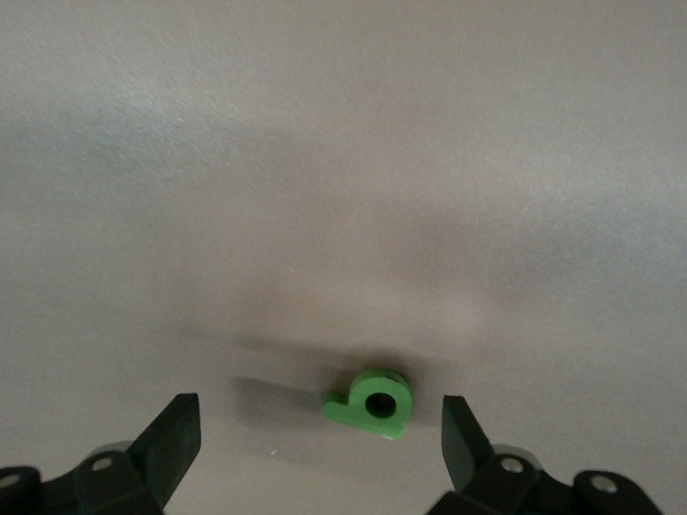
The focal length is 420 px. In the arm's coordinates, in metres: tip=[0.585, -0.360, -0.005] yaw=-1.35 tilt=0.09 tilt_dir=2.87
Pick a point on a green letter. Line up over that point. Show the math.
Green letter: pixel (371, 406)
Spot straight below the gripper: (321, 418)
Gap right in the image: about 0.021 m
Gap up in the image: about 0.007 m
Image right, in the arm's axes = (cos(yaw), sin(yaw)) = (cos(-1.35), sin(-1.35)) = (0.219, -0.976)
Image up, in the arm's axes = (-sin(yaw), cos(yaw)) = (0.976, 0.219)
Move = gap right * image right + gap up * image up = 0.021 * (0.219, -0.976) + 0.007 * (0.976, 0.219) = (0.011, -0.019) m
New position = tip + move = (0.585, -0.360) + (0.011, -0.019) = (0.596, -0.379) m
Length of the move = sqrt(0.011^2 + (-0.019)^2) = 0.022 m
Already lined up (within 0.02 m)? 0.022 >= 0.02, so no
